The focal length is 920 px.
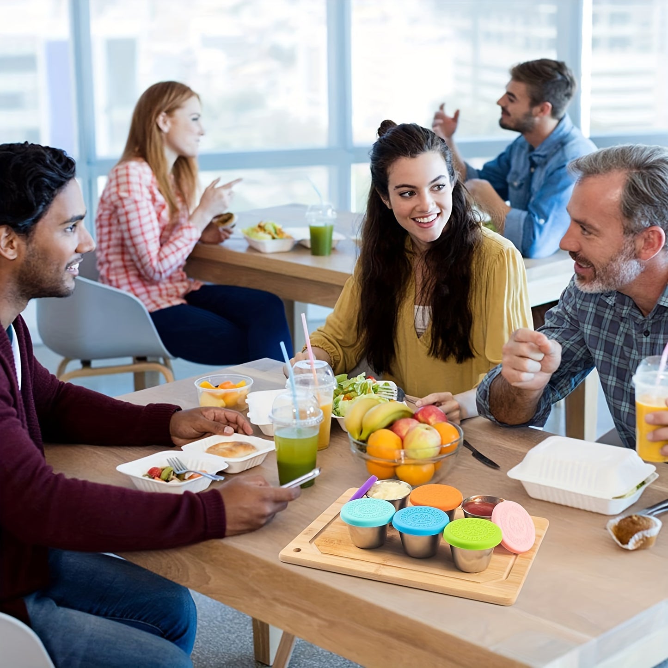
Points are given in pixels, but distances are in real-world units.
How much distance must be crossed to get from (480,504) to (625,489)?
0.22 meters

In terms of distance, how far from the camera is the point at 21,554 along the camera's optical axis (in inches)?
57.1

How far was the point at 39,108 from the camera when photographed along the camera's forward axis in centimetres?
476

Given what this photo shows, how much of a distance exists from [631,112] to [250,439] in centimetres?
456

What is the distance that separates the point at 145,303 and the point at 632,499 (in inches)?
90.6

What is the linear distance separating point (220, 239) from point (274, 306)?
0.38 m

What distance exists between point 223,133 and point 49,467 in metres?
4.05

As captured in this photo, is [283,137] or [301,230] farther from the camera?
[283,137]

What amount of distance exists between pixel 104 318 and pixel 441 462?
191cm

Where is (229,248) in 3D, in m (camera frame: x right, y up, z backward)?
(-0.39, 0.32, -3.43)

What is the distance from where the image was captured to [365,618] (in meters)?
1.15

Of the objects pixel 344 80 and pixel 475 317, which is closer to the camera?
pixel 475 317

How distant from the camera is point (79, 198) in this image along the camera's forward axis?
1.62m

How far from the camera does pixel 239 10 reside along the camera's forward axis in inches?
197

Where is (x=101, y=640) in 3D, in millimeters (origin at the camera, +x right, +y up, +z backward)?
(-363, -480, -1438)

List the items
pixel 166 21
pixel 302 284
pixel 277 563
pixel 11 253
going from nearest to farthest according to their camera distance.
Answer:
pixel 277 563, pixel 11 253, pixel 302 284, pixel 166 21

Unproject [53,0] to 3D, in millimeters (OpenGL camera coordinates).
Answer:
(-1431, 1700, -4688)

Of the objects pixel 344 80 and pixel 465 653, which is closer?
pixel 465 653

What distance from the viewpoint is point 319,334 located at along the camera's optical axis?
2262mm

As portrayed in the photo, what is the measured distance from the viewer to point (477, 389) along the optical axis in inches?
69.7

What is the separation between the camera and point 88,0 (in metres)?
4.72

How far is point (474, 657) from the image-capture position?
1048 mm

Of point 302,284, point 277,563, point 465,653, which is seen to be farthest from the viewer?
point 302,284
